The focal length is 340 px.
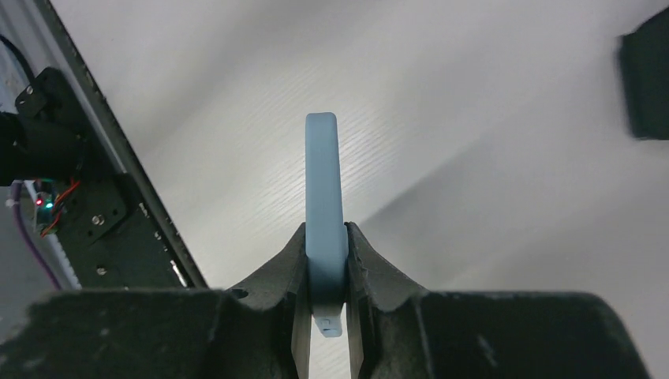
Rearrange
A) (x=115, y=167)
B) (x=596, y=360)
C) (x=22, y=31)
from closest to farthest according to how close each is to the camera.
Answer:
(x=596, y=360) → (x=115, y=167) → (x=22, y=31)

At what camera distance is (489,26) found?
0.260m

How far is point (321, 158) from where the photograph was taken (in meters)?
0.119

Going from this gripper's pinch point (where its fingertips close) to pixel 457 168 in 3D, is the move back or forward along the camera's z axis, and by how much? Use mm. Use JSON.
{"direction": "forward", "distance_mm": 115}

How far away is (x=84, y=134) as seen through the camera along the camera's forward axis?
1.167ft

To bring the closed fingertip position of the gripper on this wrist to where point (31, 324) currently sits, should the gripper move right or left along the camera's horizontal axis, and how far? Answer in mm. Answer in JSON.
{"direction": "left", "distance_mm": 27}

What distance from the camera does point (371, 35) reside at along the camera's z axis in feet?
0.934

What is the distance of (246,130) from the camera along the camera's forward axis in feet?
1.033

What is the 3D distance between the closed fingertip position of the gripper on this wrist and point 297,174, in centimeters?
15.7

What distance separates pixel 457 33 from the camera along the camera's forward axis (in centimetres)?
26.6

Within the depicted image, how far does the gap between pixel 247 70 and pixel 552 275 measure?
0.303 metres

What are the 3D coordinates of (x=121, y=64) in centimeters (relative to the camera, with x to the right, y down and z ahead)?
(-22.2, -13.3, 35.7)

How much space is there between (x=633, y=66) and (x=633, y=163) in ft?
0.215

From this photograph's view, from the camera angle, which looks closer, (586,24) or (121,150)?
(586,24)

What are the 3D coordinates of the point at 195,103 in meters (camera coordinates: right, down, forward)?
(-0.134, -0.085, 0.331)

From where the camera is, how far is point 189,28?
1.095ft

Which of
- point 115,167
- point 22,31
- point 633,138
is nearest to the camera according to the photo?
point 633,138

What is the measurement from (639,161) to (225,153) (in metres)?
0.325

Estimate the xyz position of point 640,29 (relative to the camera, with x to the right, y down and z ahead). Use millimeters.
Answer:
(203, -106, 223)

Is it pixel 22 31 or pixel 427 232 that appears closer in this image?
pixel 427 232

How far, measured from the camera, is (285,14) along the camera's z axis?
306mm

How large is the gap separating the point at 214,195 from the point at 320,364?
0.584 feet

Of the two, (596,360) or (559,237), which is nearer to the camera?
(596,360)

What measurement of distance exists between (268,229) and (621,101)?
28.6 centimetres

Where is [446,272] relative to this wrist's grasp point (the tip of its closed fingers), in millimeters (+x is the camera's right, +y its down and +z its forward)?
(91, 47, 116)

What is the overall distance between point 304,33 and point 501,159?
0.642 feet

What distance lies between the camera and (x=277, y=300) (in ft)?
0.220
